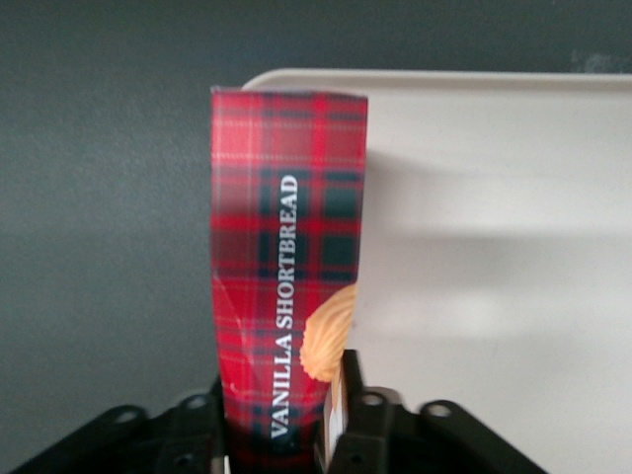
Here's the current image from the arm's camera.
Give a pixel on the red cookie box, and its distance along the optical axis in mm.
column 287, row 248, 103 mm
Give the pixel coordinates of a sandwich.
I can't see the sandwich here.
